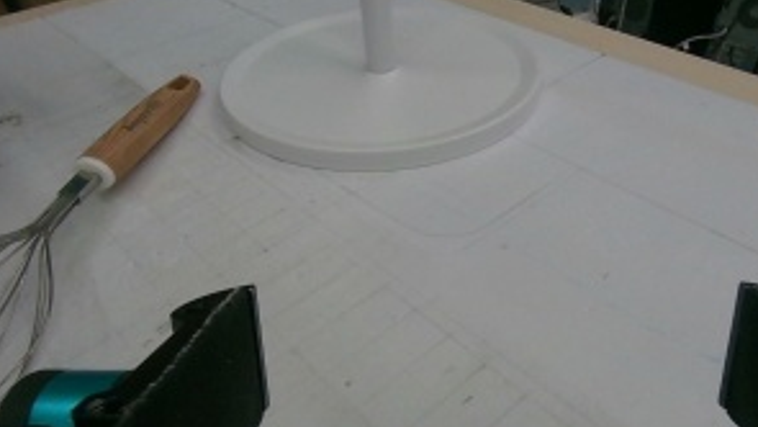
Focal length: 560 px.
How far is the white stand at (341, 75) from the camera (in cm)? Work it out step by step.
True span ≈ 20.3 cm
Endpoints: (224, 75), (538, 75)
Span in the image = 538 − 224 = 314 px
Distance = focal length × true span / span in the image = 560 × 20.3 / 314 = 36.2 cm
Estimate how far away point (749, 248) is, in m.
0.249
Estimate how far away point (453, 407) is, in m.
0.196
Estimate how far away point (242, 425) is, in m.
0.086
